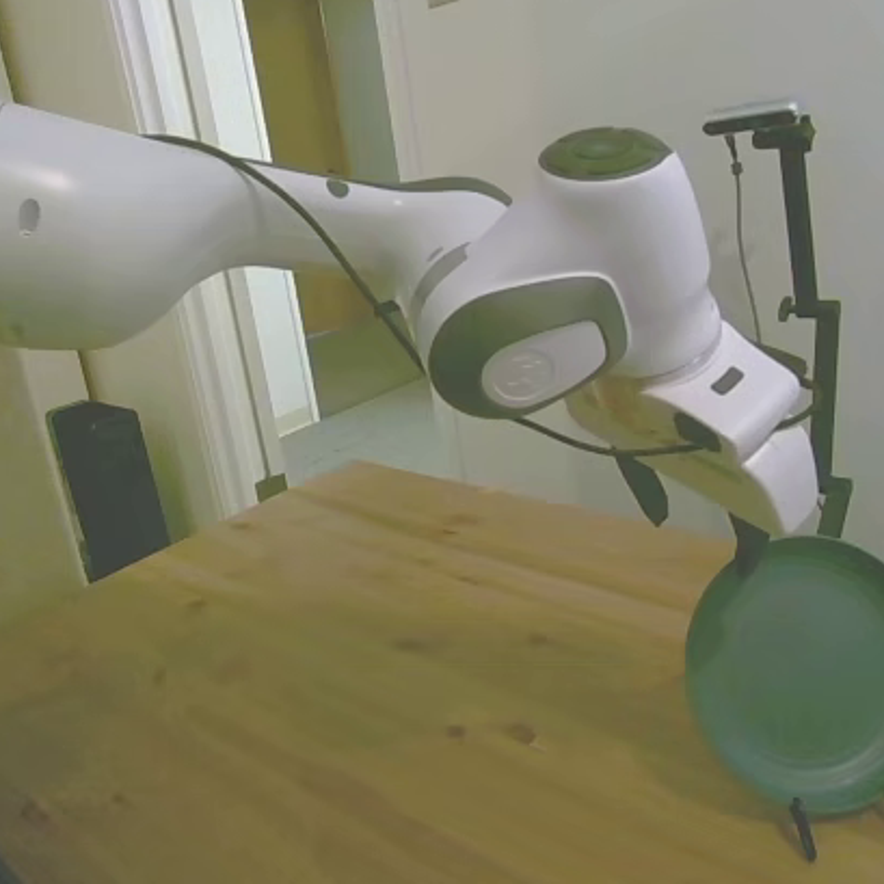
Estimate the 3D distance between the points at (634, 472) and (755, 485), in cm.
15.8
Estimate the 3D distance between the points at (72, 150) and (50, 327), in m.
0.077
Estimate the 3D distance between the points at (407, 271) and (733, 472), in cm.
23.6
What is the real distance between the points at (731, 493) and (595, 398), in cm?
12.1
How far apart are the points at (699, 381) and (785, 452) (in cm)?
6.5
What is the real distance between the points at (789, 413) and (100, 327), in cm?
38.0
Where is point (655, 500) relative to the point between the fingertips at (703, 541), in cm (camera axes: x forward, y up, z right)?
1.3, 3.0, -3.4
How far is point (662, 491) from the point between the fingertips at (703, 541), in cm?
4.9
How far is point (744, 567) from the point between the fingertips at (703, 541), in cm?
5.5
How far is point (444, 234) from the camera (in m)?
0.500
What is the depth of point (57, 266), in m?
0.356
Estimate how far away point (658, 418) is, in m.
0.512
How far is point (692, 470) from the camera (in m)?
0.561
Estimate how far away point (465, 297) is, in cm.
44.7
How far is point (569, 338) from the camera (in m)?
0.446
